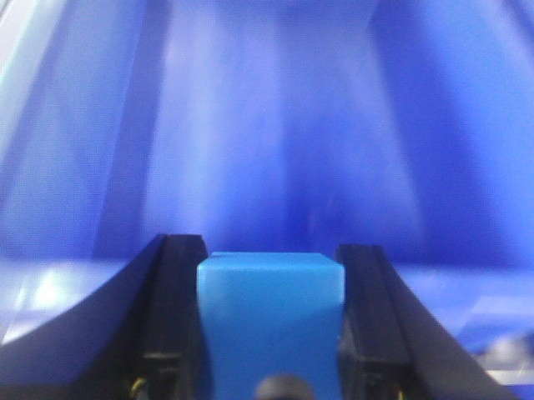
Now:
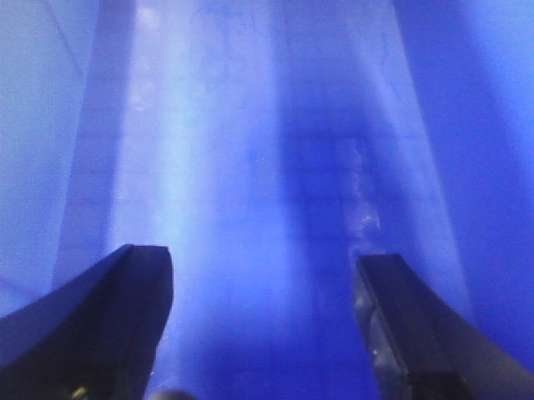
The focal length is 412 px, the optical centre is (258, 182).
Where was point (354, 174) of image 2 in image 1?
[337, 140]
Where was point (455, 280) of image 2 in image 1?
[413, 214]
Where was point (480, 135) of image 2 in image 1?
[428, 105]
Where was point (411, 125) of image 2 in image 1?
[381, 111]
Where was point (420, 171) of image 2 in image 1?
[387, 141]
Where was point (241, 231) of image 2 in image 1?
[251, 171]
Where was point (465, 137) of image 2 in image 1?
[419, 110]
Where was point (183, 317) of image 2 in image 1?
[207, 224]
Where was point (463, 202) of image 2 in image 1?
[418, 157]
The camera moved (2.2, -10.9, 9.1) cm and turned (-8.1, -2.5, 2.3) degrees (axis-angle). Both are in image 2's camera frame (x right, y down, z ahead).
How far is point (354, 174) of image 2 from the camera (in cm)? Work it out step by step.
Match in image 1: (337, 140)
Lens distortion: small
With the camera's turn undone = (337, 140) rotated by (8.1, 2.5, -2.3) degrees = (355, 76)
Disparity in y = 76 − 174 = -98 px
Pixels from centre = 76 − 182 = -106 px
Depth = (focal length × move down − pixels from centre × move ahead) ÷ disparity = (412 × (-10.9) − (-106) × 9.1) ÷ (-98) = (-4490.8 − (-964.6)) ÷ (-98) = -3526.2 ÷ (-98) = 36.0 cm
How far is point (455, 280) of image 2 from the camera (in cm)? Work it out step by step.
Match in image 1: (413, 214)
Lens distortion: small
With the camera's turn undone = (413, 214) rotated by (8.1, 2.5, -2.3) degrees = (434, 149)
Disparity in y = 149 − 280 = -131 px
Pixels from centre = 149 − 182 = -33 px
Depth = (focal length × move down − pixels from centre × move ahead) ÷ disparity = (412 × (-10.9) − (-33) × 9.1) ÷ (-131) = (-4490.8 − (-300.3)) ÷ (-131) = -4190.5 ÷ (-131) = 32.0 cm
